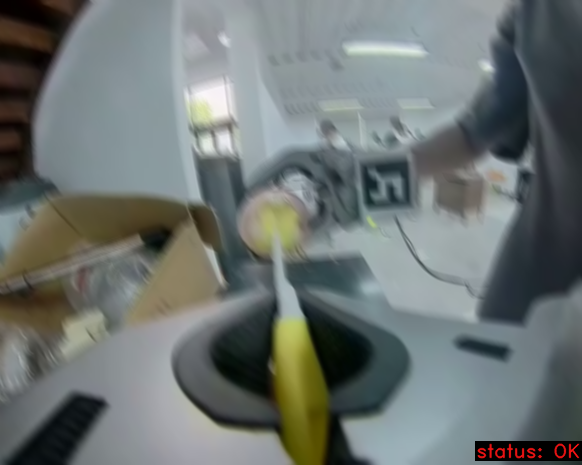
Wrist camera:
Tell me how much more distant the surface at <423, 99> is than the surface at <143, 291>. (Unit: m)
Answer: 3.15m
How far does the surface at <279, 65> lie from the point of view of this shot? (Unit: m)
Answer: 2.54m
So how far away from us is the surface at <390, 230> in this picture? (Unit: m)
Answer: 2.83m
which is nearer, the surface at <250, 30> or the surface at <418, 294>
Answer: The surface at <250, 30>
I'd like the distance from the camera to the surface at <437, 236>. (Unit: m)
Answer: 2.48m
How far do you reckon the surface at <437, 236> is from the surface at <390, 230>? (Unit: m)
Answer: 0.75m
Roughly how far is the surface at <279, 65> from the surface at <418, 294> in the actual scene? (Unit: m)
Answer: 4.02m
